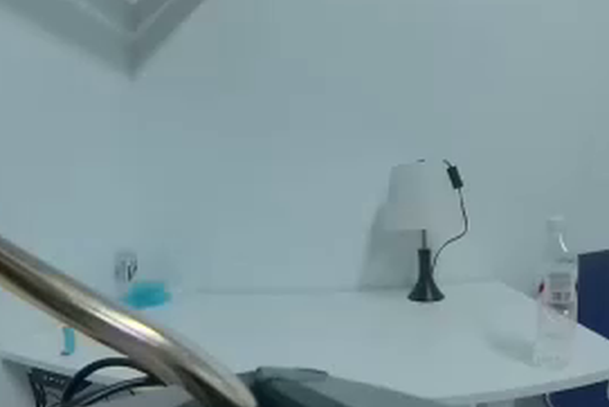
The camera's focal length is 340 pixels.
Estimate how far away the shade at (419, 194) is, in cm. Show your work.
True size ≈ 15.3 cm
Edge pixels: (389, 194), (450, 194)
Apparent size = 450 - 389 = 61 px
Depth = focal length · true size / apparent size = 340 · 15.3 / 61 = 85.3 cm
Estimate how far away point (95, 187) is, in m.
1.01
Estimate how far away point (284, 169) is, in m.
1.07
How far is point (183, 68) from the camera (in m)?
1.18
